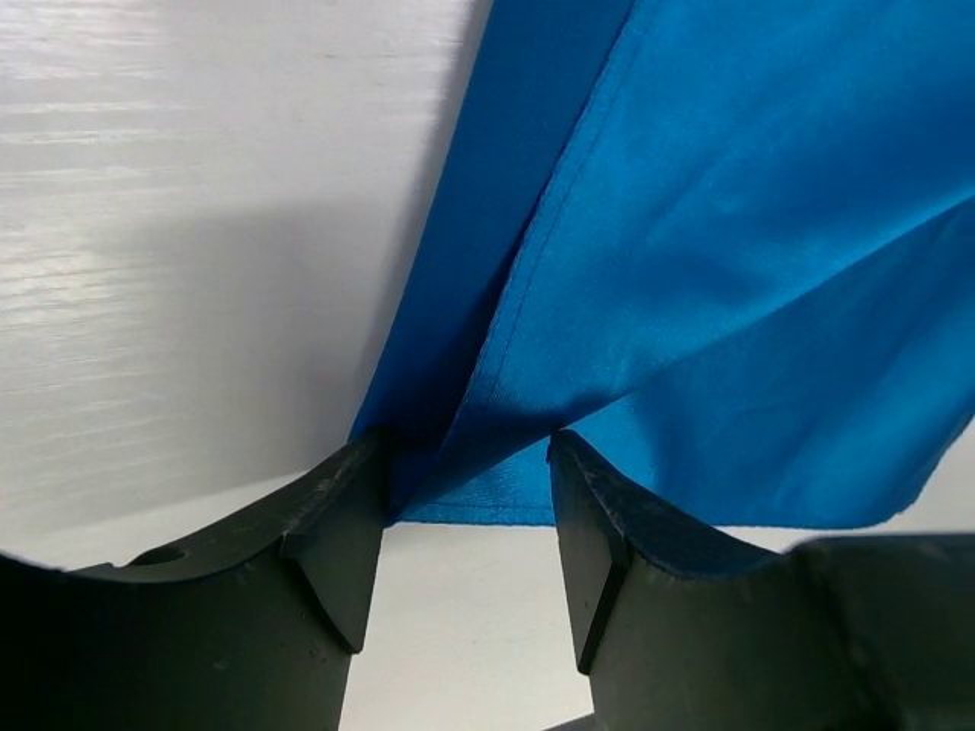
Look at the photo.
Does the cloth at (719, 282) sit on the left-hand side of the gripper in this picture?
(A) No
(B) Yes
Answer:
A
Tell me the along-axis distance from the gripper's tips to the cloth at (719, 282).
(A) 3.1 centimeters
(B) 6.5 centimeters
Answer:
A
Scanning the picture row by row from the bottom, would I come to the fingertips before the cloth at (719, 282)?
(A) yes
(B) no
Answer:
A
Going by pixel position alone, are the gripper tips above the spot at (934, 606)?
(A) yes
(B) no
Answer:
A
